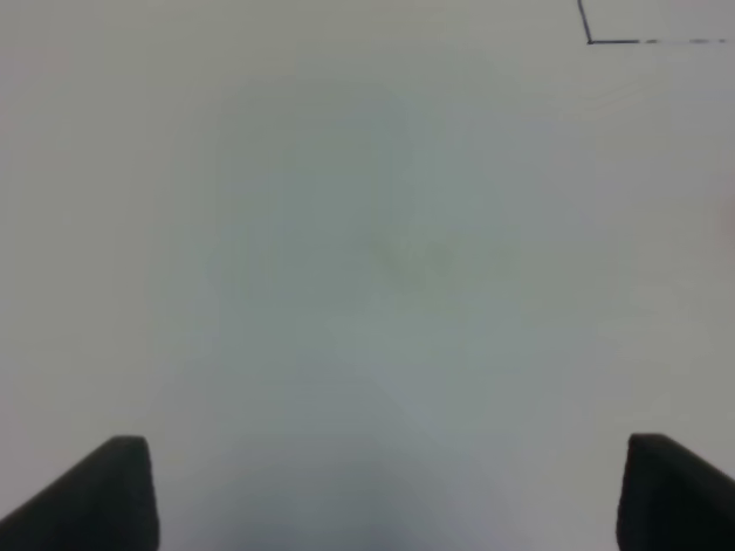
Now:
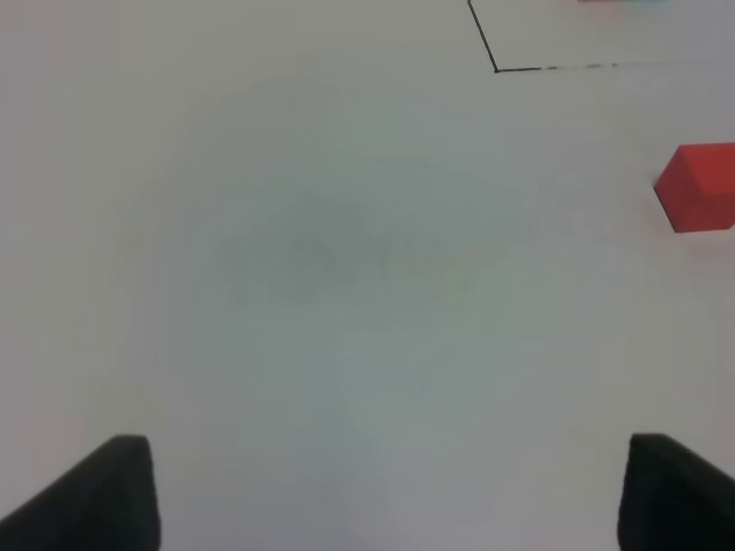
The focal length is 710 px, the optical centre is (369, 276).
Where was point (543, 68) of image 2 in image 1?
[642, 41]
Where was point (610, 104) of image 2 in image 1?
[714, 89]
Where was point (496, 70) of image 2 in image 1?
[590, 42]
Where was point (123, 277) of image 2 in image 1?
[185, 269]
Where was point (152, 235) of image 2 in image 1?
[215, 224]
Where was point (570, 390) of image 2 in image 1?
[642, 422]
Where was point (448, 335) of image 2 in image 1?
[516, 352]
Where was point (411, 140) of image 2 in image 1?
[490, 125]
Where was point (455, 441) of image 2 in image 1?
[517, 470]
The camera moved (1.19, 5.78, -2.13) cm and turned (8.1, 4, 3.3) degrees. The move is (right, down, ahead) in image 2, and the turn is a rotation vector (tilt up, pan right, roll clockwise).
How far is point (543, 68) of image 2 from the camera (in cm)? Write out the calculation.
In image 1: (642, 41)
Lens distortion: small
Without the rotation = (642, 41) rotated by (-8.1, -4, -3.3) degrees = (568, 139)
Disparity in y = 139 - 68 = 71 px
Pixels from centre = 139 - 276 = -137 px
Depth = (focal length * move down - pixels from centre * move ahead) / disparity = (710 * 5.78 - (-137) * (-2.13)) / 71 = (4103.8 - 291.81) / 71 = 3811.99 / 71 = 53.7 cm
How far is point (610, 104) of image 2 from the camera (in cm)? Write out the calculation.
In image 1: (714, 89)
Lens distortion: small
Without the rotation = (714, 89) rotated by (-8.1, -4, -3.3) degrees = (638, 180)
Disparity in y = 180 - 104 = 76 px
Pixels from centre = 180 - 276 = -96 px
Depth = (focal length * move down - pixels from centre * move ahead) / disparity = (710 * 5.78 - (-96) * (-2.13)) / 76 = (4103.8 - 204.48) / 76 = 3899.32 / 76 = 51.3 cm
